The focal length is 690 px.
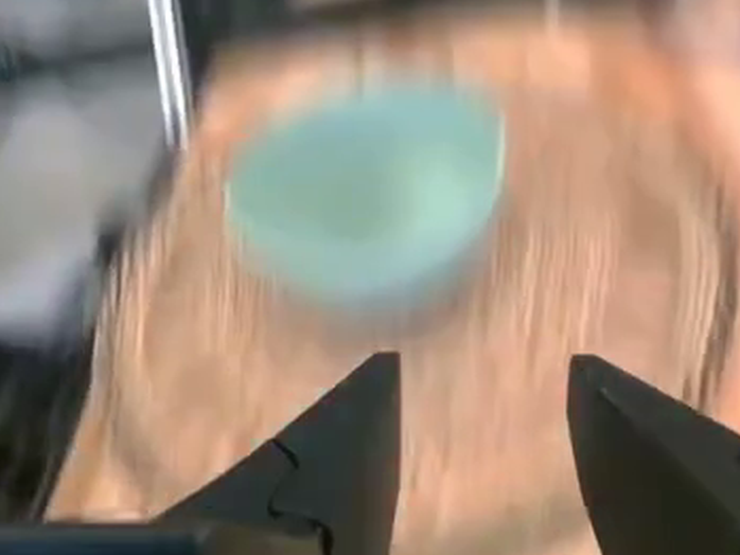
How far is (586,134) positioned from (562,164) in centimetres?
3.1

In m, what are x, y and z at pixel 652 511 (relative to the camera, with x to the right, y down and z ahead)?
(0.031, 0.026, 0.074)

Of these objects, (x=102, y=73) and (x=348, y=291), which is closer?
(x=348, y=291)

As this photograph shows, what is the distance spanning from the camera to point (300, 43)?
624mm

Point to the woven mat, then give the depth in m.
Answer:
[590,282], 0.367 m

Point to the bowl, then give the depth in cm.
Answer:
[361,189], 42.2 cm

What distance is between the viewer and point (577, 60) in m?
0.504

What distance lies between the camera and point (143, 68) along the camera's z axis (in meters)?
0.690

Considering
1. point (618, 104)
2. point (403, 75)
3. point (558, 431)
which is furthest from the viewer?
point (403, 75)

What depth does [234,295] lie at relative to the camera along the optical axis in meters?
0.426

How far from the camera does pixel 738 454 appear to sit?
0.069 m

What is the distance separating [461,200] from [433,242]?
0.269ft

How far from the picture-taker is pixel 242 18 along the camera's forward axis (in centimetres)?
65.0

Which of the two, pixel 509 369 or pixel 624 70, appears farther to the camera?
pixel 624 70

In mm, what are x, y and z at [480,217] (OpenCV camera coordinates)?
(54, -29, 328)

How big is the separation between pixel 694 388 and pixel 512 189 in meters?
0.172

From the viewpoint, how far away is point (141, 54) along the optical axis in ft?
2.257

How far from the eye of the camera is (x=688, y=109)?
1.440ft

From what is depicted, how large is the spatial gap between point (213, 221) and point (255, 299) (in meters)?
0.086
